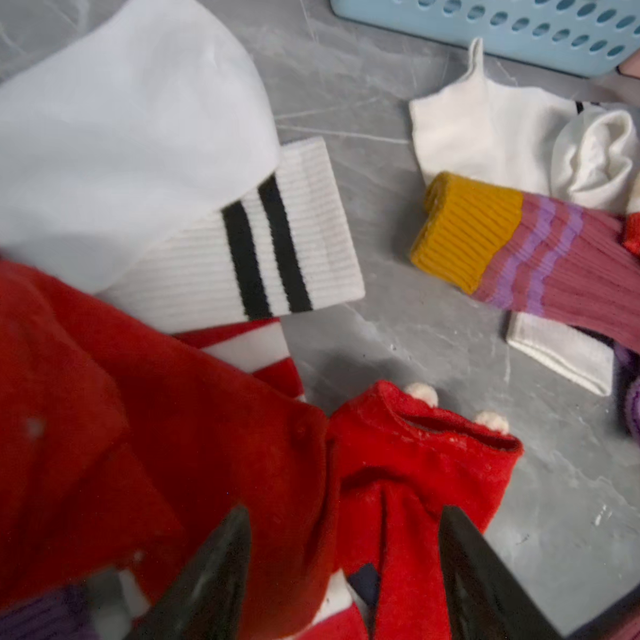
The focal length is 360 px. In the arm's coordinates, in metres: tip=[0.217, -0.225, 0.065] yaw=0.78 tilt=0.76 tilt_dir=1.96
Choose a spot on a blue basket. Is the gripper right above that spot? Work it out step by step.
Blue basket: at (576, 36)
Going straight down, the gripper lands at: (325, 501)
Gap right in the picture ≈ 0.149 m
Gap up in the picture ≈ 0.229 m
Picture right, in the arm's axes = (cos(yaw), sin(yaw)) = (cos(0.78), sin(0.78)) = (0.711, 0.703)
Picture up, in the arm's axes = (-sin(yaw), cos(yaw)) = (-0.703, 0.711)
Move = gap right × picture right + gap up × picture up = 0.149 × (0.711, 0.703) + 0.229 × (-0.703, 0.711) = (-0.055, 0.268) m
Goal = tip + move = (0.217, -0.225) + (-0.055, 0.268) = (0.162, 0.043) m
Length of the move = √((-0.055)² + 0.268²) = 0.274 m
Lined up (within 0.02 m)? 0.274 ≥ 0.02, so no
